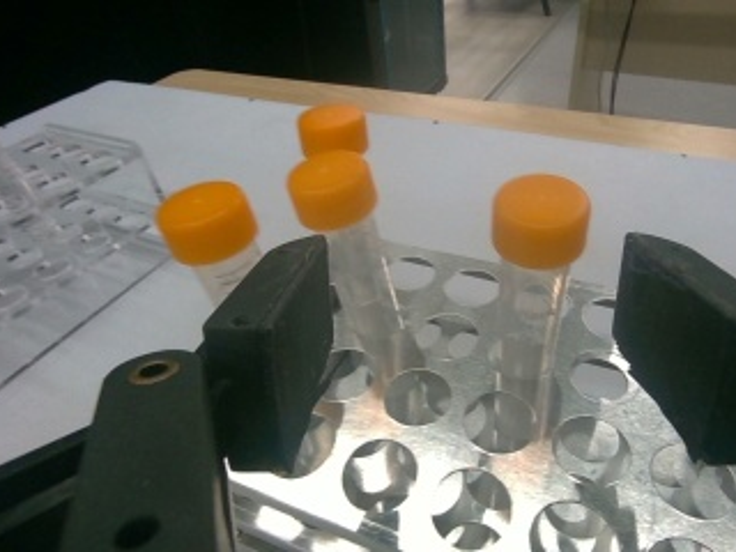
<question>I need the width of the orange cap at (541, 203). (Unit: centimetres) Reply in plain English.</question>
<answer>The orange cap at (541, 203) is roughly 2.0 centimetres across.</answer>
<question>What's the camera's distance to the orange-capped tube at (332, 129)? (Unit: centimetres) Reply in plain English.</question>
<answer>The depth of the orange-capped tube at (332, 129) is 14.7 centimetres.</answer>
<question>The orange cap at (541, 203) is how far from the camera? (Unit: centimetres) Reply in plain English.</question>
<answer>The distance from the camera to the orange cap at (541, 203) is 10.7 centimetres.</answer>
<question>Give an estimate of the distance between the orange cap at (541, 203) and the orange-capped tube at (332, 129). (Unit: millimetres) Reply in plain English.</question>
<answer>In the real scene, the orange cap at (541, 203) and the orange-capped tube at (332, 129) are separated by 72 millimetres, point to point.</answer>
